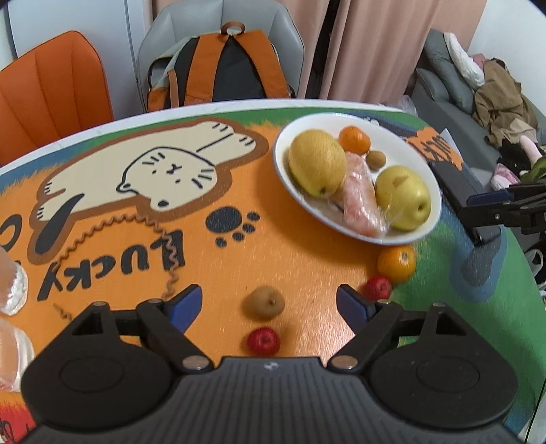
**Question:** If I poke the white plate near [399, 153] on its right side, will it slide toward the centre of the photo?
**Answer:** yes

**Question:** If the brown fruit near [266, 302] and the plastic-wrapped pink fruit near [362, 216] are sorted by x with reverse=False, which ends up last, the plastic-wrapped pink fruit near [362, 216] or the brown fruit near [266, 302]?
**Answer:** the plastic-wrapped pink fruit

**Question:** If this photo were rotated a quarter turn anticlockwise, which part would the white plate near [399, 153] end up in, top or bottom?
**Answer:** top

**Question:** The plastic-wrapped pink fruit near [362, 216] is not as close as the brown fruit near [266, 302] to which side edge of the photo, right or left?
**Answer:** left

